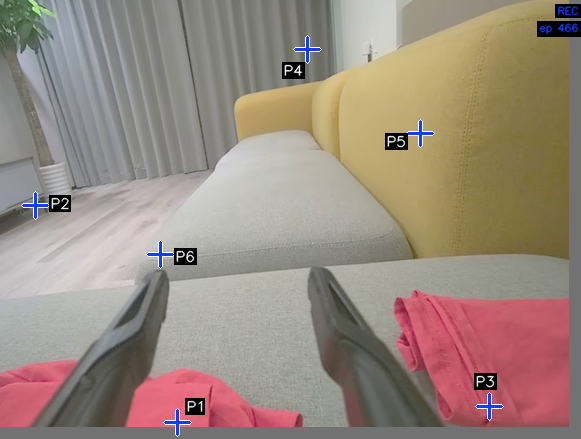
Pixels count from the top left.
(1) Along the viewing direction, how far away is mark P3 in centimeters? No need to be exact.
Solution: Approximately 20cm.
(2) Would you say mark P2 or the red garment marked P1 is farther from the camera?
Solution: Mark P2 is more distant.
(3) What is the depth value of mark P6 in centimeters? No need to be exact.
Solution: Estimated at 69cm.
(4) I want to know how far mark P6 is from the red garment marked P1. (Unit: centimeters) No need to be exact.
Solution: Around 54cm, point to point.
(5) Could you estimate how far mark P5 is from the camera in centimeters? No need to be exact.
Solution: About 67cm.
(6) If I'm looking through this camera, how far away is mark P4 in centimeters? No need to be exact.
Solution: Roughly 360cm.
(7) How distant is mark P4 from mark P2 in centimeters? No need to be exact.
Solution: roughly 301cm
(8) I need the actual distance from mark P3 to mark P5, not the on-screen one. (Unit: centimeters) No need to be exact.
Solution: Roughly 54cm in a straight line.
